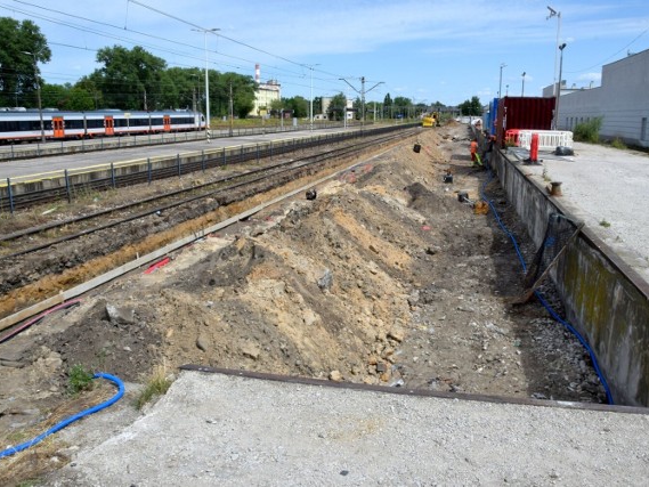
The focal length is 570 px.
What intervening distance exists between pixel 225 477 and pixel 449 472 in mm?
1745

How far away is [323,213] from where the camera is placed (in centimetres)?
1502

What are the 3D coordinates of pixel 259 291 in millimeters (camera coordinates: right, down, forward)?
(-1068, 785, 9392)

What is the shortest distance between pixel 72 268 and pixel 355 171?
2106 centimetres

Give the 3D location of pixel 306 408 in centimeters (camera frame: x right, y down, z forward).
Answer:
(-18, 159, 549)

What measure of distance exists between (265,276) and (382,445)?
215 inches

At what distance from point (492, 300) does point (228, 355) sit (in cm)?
630

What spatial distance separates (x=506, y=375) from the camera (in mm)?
8709

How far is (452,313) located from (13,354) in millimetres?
7655

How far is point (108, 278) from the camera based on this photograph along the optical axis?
13450mm

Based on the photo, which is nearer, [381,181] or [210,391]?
[210,391]

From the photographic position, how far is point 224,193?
22.9 m

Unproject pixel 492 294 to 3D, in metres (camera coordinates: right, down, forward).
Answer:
(3.59, 1.10, 12.25)

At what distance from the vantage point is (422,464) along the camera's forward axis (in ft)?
14.9

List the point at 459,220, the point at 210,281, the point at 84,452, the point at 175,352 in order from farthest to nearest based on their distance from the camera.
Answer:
the point at 459,220, the point at 210,281, the point at 175,352, the point at 84,452

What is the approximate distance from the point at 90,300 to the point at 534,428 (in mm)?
8473

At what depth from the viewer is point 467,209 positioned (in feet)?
69.8

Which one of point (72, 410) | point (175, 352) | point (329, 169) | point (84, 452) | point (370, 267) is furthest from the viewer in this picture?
point (329, 169)

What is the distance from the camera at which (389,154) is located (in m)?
39.3

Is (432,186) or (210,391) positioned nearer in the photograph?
(210,391)

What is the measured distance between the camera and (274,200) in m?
24.7

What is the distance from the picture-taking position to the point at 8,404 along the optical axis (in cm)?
623
